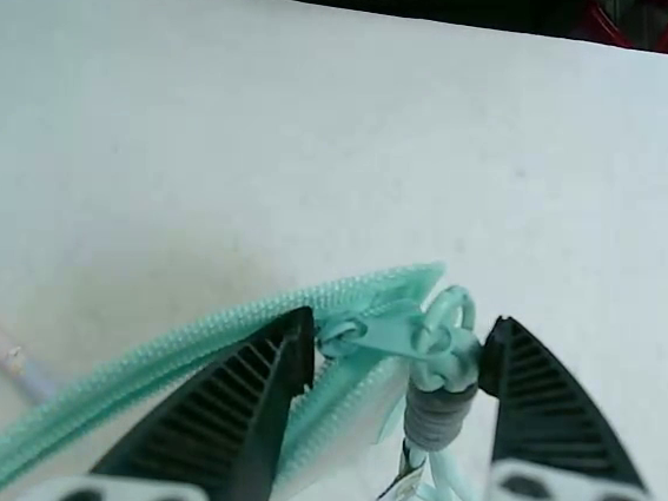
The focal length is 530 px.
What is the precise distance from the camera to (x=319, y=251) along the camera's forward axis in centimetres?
32.2

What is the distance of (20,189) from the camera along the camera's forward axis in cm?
34.1

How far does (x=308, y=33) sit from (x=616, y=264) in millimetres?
253

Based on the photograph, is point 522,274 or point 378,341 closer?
point 378,341

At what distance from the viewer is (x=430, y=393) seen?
5.39 inches

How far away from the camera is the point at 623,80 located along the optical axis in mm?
352

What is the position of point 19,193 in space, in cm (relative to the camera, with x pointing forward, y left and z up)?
(34.0, 19.7, 3.6)

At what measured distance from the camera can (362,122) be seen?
0.349 metres

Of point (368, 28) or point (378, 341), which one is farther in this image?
point (368, 28)

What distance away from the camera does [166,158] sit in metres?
0.344

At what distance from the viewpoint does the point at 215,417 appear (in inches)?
3.73

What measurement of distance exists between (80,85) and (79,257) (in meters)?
0.123

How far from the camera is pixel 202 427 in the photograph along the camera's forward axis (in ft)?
0.305

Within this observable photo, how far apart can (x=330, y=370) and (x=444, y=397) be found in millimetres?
31

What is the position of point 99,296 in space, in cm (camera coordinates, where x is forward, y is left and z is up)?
(31.7, 13.8, -2.7)

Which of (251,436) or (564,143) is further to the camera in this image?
(564,143)
